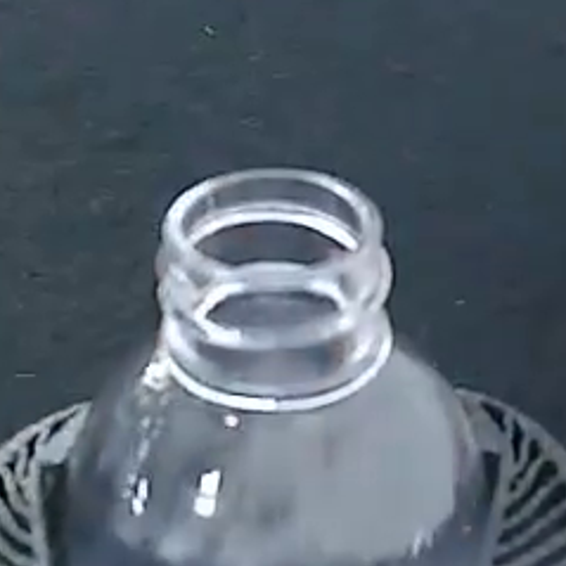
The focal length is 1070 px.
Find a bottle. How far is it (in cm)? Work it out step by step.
Position in the image: (278, 507)
Edge pixels: (69, 496), (484, 496)
Size in pixels = 484 − 69 = 415 px
Physical size ≈ 4.3 cm
Distance from the camera = focal length × physical size / size in pixels = 1070 × 4.3 / 415 = 11.1 cm
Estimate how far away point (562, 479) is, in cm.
11.2
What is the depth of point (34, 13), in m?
0.30
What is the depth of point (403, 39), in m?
0.29
